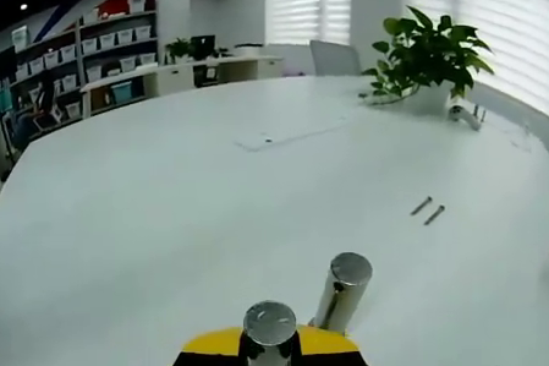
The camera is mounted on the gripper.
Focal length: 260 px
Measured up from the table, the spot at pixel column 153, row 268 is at 0.0 centimeters.
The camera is 15.1 centimeters above the table.
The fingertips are 3.4 centimeters off the table.
